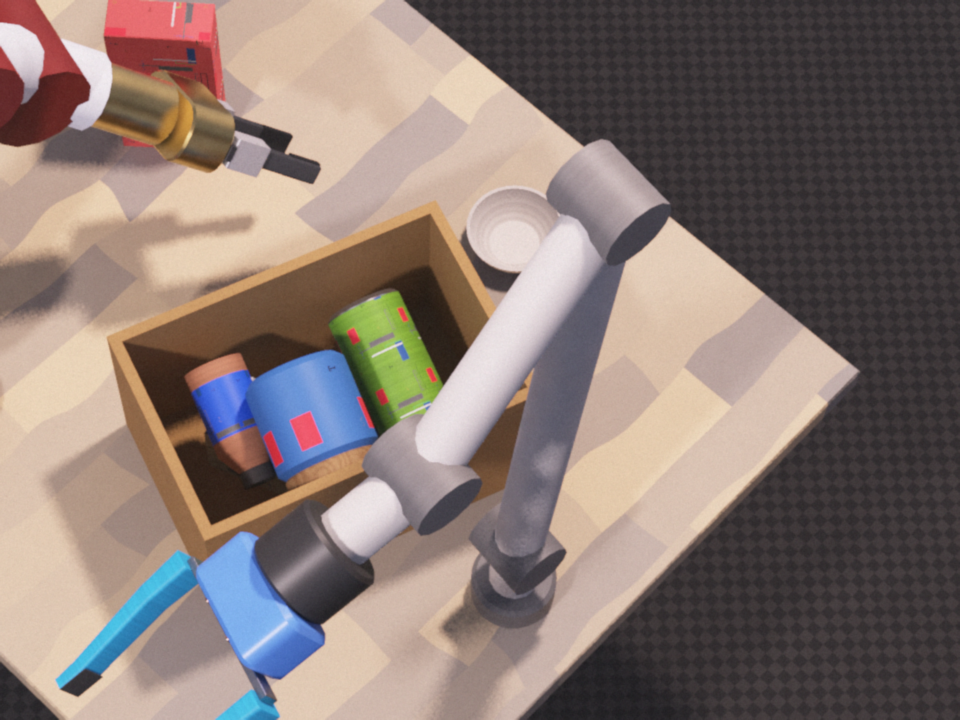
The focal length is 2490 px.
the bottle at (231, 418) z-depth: 2.06 metres
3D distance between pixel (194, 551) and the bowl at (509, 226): 0.44 metres
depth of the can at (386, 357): 2.08 metres
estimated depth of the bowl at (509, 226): 2.28 metres
